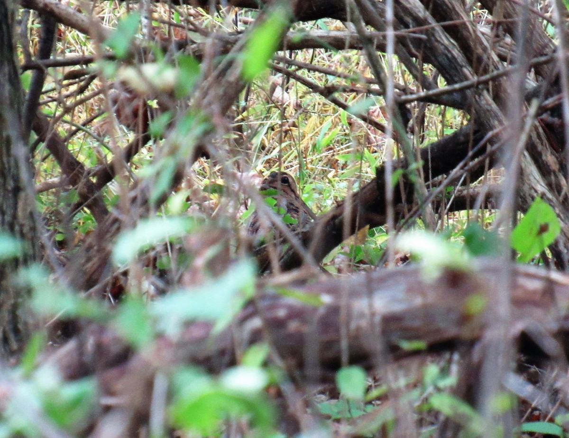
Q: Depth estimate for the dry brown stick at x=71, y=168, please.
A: Roughly 2.090 meters from the viewpoint.
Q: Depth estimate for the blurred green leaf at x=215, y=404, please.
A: Roughly 0.747 meters from the viewpoint.
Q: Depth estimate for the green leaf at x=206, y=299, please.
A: Roughly 0.744 meters from the viewpoint.
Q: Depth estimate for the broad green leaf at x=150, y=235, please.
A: Roughly 0.803 meters from the viewpoint.
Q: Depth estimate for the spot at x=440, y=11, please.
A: Roughly 1.819 meters from the viewpoint.
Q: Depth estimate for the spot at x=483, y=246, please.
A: Roughly 0.961 meters from the viewpoint.
